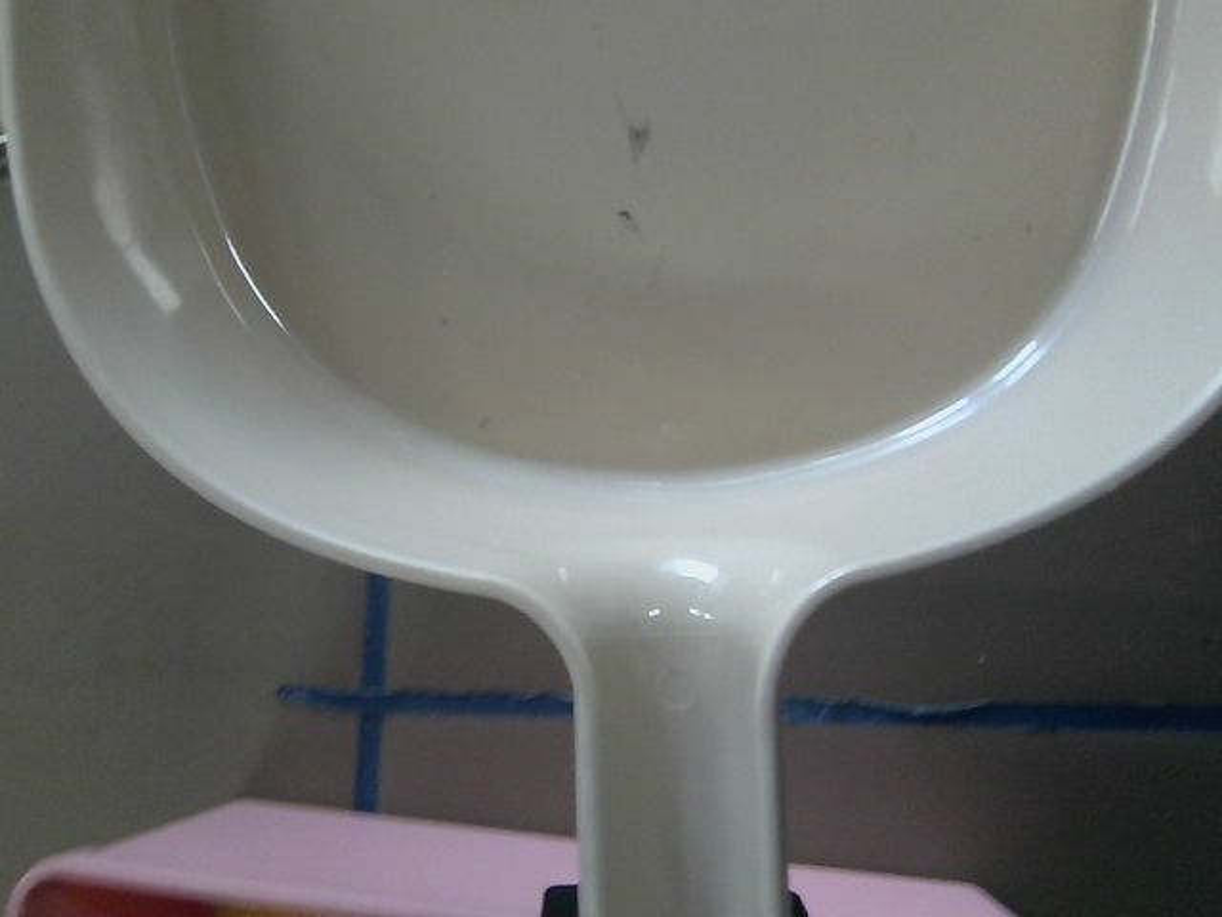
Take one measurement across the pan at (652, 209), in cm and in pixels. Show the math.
Real size ≈ 16.9 cm
Opposite edges: (157, 458), (1150, 458)
Size in the image = 1150 - 157 = 993 px
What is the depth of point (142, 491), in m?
0.377
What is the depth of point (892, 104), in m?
0.181
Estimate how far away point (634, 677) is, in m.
0.134
